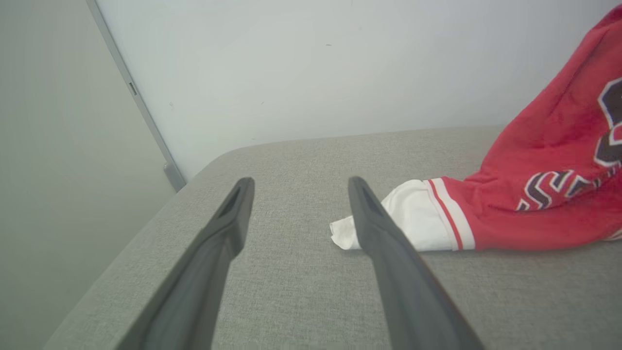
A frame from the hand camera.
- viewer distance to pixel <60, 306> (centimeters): 51.0
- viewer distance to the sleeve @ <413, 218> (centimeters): 22.7
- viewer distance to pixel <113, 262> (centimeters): 32.4
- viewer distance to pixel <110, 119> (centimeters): 65.1
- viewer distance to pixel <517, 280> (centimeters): 18.4
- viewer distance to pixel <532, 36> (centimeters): 48.6
